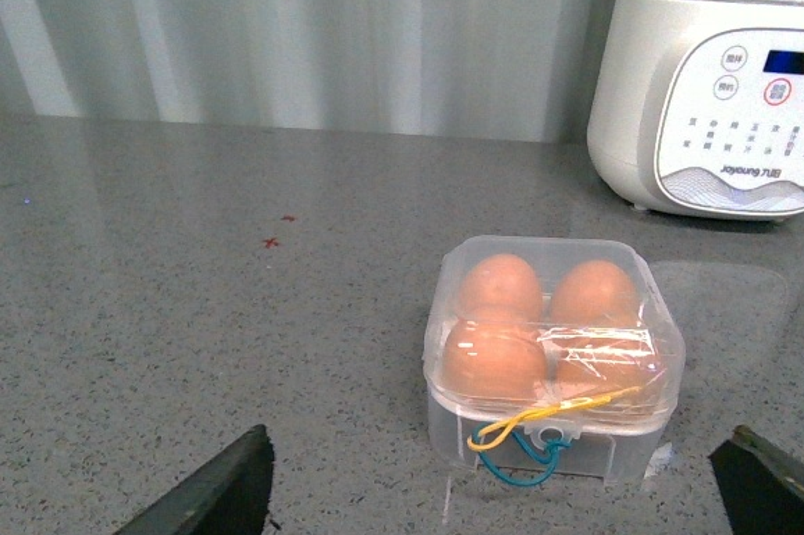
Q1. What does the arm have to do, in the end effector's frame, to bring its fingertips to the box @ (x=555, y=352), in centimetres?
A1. right by 3.3, down by 4.2 and forward by 9.8

